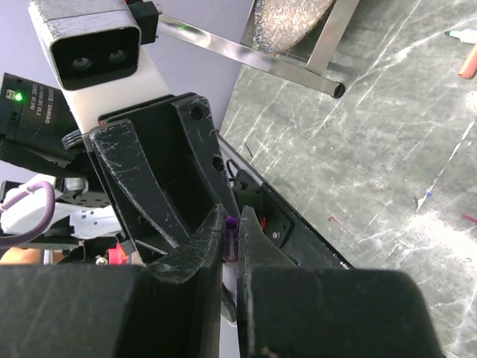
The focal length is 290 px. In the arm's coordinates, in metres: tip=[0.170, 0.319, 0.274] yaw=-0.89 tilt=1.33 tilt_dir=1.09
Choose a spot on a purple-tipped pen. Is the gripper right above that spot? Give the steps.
Purple-tipped pen: pixel (231, 231)
Spot straight below the gripper: (467, 227)
Error right in the image ~ 0.022 m, after correcting for the viewing angle (in raw pixels, the point is left of the landing spot)
Error up in the image ~ -0.010 m
Image right, in the arm's axes = (cos(yaw), sin(yaw)) = (cos(-0.89), sin(-0.89)) = (0.629, -0.777)
Image up, in the arm's axes = (-sin(yaw), cos(yaw)) = (0.777, 0.629)
Move = error right * image right + error up * image up = 0.022 * (0.629, -0.777) + (-0.010) * (0.777, 0.629) = (0.006, -0.023) m
Goal = tip + move = (0.170, 0.319) + (0.006, -0.023) = (0.176, 0.296) m
Length of the move = sqrt(0.006**2 + (-0.023)**2) = 0.024 m
Lined up (within 0.02 m)? 0.024 >= 0.02, so no
